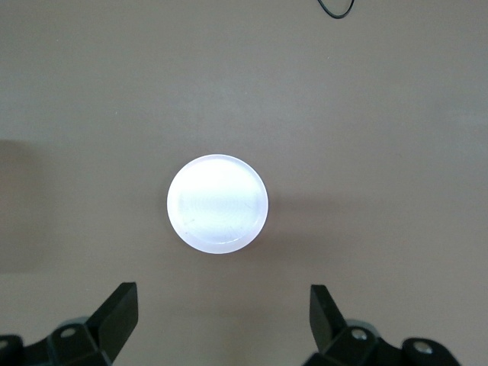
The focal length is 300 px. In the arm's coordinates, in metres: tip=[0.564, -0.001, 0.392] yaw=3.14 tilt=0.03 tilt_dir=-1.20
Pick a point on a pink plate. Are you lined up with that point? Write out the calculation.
Pink plate: pixel (217, 204)
Going straight down, the gripper lands at: (240, 197)
Offset right in the picture ≈ -0.043 m
Offset up in the picture ≈ -0.014 m
Picture right, in the arm's axes = (cos(yaw), sin(yaw)) = (cos(3.14), sin(3.14)) = (-1.000, 0.002)
Picture up, in the arm's axes = (-sin(yaw), cos(yaw)) = (-0.002, -1.000)
Move = offset right × picture right + offset up × picture up = -0.043 × (-1.000, 0.002) + (-0.014) × (-0.002, -1.000) = (0.043, 0.014) m
Goal = tip + move = (0.564, -0.001) + (0.043, 0.014) = (0.607, 0.013) m
Distance to move = √(0.043² + 0.014²) = 0.045 m
Lined up (within 0.02 m)? 0.045 ≥ 0.02, so no
